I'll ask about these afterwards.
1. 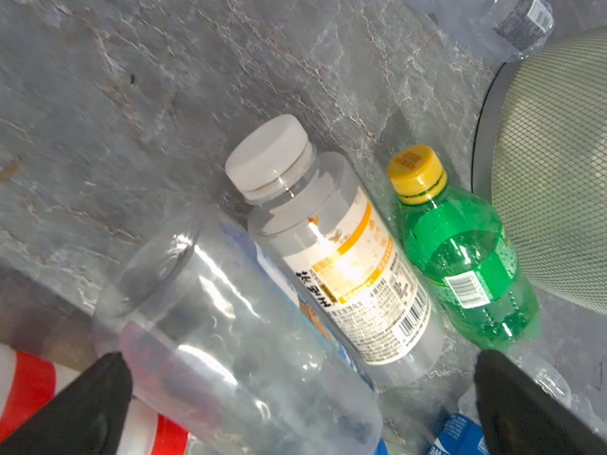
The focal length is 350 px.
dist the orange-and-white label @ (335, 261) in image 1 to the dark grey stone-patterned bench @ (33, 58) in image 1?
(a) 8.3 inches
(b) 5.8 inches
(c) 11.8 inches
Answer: (b) 5.8 inches
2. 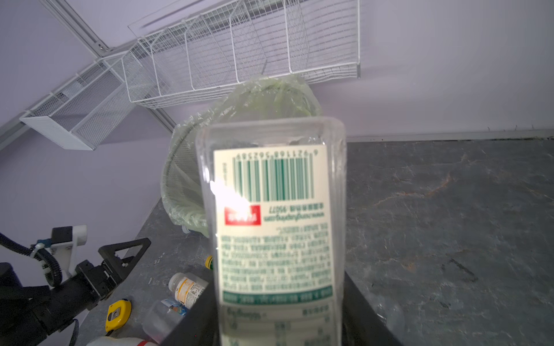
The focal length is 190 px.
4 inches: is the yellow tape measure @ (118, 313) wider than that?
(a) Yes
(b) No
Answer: (b) No
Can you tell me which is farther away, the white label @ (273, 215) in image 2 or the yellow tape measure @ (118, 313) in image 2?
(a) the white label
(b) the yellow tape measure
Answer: (b) the yellow tape measure
